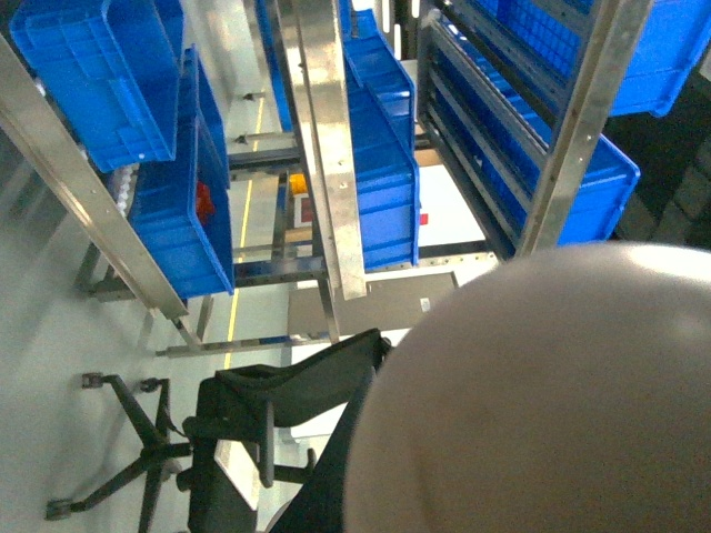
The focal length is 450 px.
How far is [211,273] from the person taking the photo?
1.260 m

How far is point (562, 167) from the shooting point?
100.8 centimetres

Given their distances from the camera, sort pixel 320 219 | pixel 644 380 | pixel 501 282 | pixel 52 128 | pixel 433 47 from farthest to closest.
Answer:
1. pixel 433 47
2. pixel 320 219
3. pixel 52 128
4. pixel 501 282
5. pixel 644 380

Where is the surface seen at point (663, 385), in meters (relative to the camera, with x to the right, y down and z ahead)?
(0.042, 0.016, 0.063)

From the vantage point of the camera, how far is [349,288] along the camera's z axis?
4.078 ft

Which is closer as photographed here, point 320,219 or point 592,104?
point 592,104

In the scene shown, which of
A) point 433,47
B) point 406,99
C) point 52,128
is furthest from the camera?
point 433,47

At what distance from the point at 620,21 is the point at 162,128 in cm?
101.7

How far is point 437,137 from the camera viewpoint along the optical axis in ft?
5.960

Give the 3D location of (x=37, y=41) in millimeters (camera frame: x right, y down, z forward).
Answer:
(-587, -421, 793)

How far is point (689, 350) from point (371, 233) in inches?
44.02

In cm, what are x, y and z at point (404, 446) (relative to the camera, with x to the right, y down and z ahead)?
(0.7, 3.0, 7.7)

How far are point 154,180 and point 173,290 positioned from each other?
1.007 feet

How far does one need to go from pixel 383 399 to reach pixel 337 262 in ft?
3.597

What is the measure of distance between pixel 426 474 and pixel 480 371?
1.9 cm

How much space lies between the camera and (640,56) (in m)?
0.859

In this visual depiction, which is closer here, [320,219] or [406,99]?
[320,219]

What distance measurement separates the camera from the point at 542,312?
77 mm

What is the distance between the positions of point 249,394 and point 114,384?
42.7 centimetres

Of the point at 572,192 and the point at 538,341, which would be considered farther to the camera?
the point at 572,192

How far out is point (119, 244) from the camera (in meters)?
1.094

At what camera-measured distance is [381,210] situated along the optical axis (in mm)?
1119

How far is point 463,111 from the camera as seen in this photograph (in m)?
1.498
